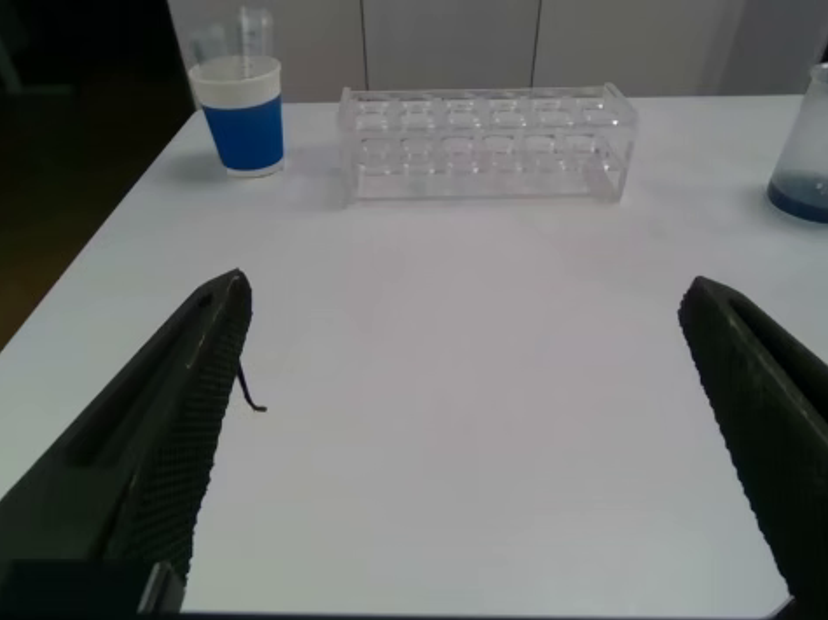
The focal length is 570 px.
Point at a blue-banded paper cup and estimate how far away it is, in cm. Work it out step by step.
Location: (234, 81)
Edges: (234, 56), (239, 175)
Span in the image = sqrt((239 - 234)^2 + (175 - 56)^2) = 119 px
True span: about 10.1 cm
Distance from the camera = focal length * true span / span in the image = 570 * 10.1 / 119 = 48.4 cm
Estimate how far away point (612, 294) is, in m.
0.387
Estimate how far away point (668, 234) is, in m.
0.440
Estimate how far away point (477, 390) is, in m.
0.324
